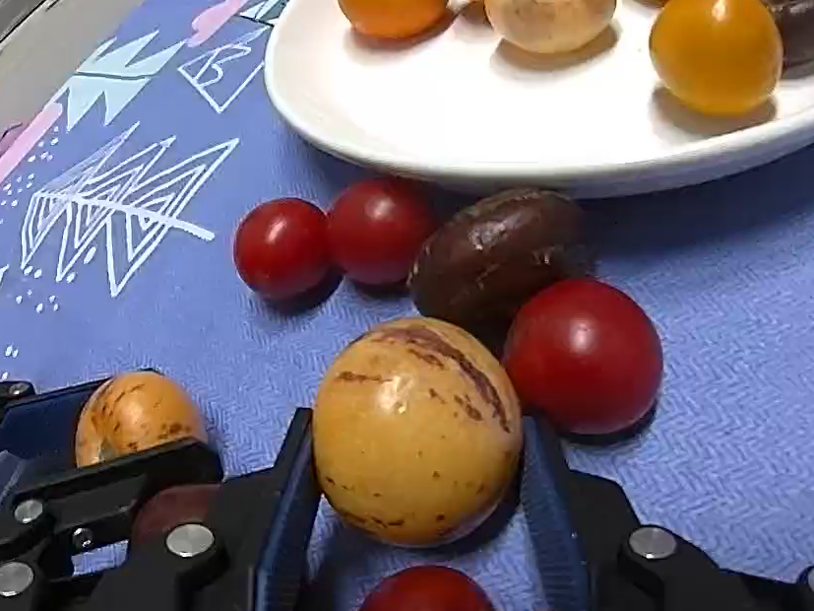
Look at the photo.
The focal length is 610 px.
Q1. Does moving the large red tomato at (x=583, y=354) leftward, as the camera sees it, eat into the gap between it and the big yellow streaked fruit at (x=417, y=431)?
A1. Yes

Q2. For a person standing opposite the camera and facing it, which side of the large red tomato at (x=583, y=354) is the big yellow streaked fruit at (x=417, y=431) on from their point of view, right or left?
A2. Right

